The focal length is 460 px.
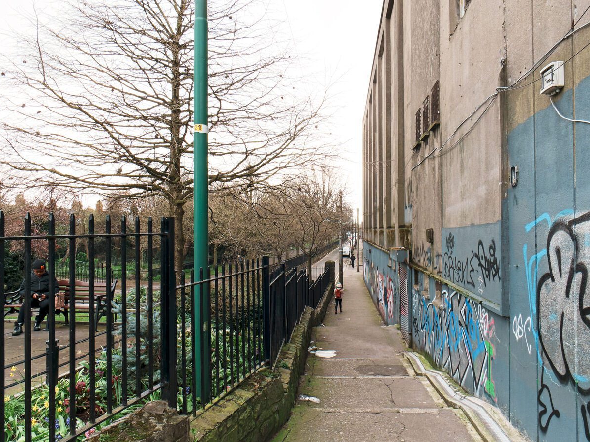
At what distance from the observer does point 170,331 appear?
3230 millimetres

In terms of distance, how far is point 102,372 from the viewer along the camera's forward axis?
161 inches

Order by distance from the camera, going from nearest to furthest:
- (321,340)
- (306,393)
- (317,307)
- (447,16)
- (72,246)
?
(72,246), (306,393), (447,16), (321,340), (317,307)

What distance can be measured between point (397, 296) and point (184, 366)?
12015mm

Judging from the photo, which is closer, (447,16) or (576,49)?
(576,49)

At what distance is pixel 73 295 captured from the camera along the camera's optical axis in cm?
236

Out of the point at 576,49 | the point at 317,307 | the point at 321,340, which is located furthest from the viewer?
the point at 317,307

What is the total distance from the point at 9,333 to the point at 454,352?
7723 millimetres

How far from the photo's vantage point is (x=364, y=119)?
36450 mm

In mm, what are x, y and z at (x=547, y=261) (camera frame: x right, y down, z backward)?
(2144, 340, -3922)

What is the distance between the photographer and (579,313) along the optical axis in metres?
3.37

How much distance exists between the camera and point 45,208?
750 centimetres

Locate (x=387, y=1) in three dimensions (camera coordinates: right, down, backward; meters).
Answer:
(3.49, -8.34, -17.38)

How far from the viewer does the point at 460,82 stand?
6.87 m

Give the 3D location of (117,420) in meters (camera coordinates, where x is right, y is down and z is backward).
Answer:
(-1.11, 1.24, -2.82)

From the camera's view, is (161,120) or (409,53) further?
(409,53)

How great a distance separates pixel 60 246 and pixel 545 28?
20.1m

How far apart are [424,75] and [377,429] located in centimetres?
780

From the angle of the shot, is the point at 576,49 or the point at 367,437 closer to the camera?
the point at 576,49

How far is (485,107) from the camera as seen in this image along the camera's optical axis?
18.4 ft

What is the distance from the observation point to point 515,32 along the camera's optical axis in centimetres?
471

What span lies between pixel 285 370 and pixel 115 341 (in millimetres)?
2039

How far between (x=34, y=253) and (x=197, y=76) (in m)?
14.1
